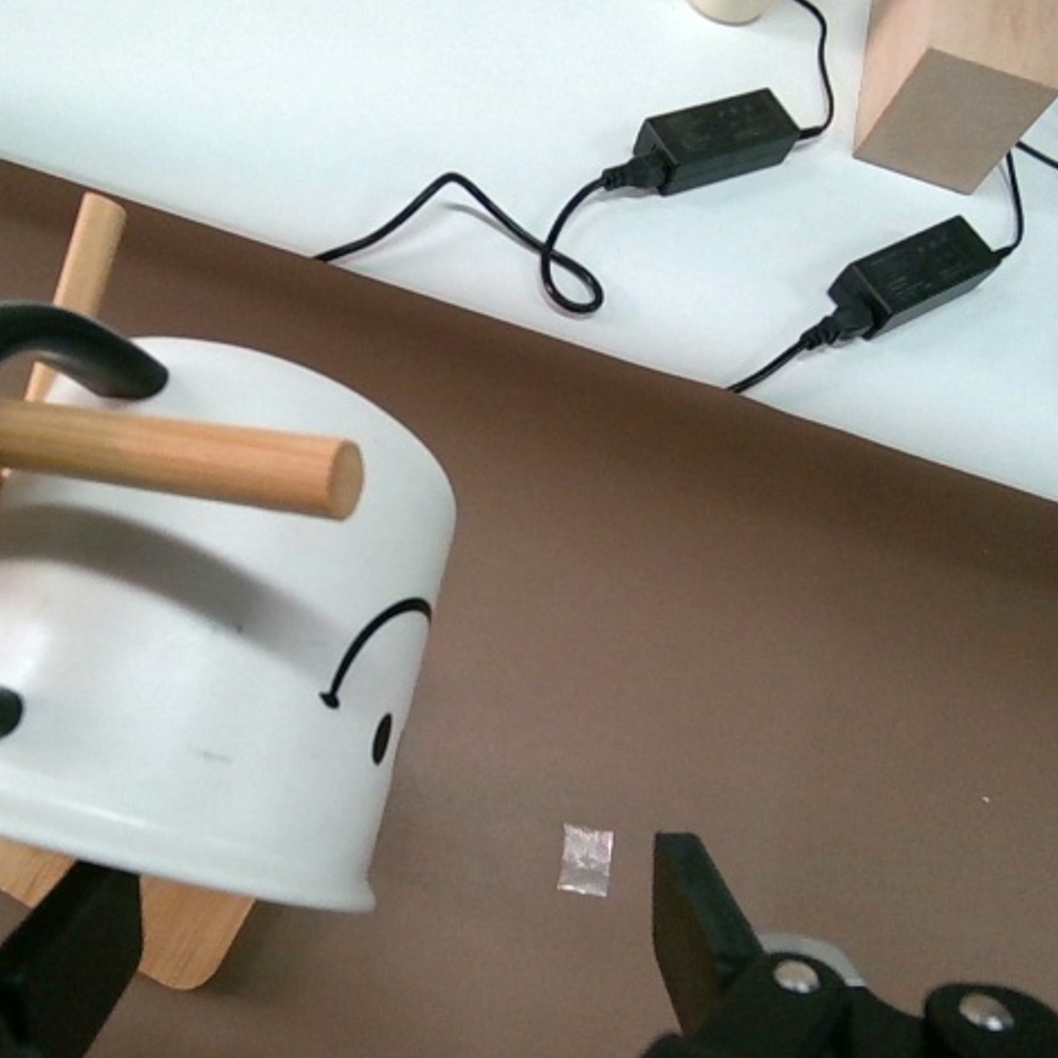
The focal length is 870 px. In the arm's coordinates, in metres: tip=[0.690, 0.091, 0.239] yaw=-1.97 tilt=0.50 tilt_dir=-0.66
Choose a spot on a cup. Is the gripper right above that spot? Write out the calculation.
Cup: at (212, 659)
Going straight down, the gripper lands at: (363, 876)
Gap right in the picture ≈ -0.032 m
Gap up in the picture ≈ 0.028 m
Picture right, in the arm's axes = (cos(yaw), sin(yaw)) = (cos(-1.97), sin(-1.97)) = (-0.389, -0.921)
Picture up, in the arm's axes = (-sin(yaw), cos(yaw)) = (0.921, -0.389)
Move = gap right × picture right + gap up × picture up = -0.032 × (-0.389, -0.921) + 0.028 × (0.921, -0.389) = (0.038, 0.019) m
New position = tip + move = (0.690, 0.091) + (0.038, 0.019) = (0.728, 0.110) m
Length of the move = √(0.038² + 0.019²) = 0.042 m
Lined up (within 0.02 m)? 0.042 ≥ 0.02, so no
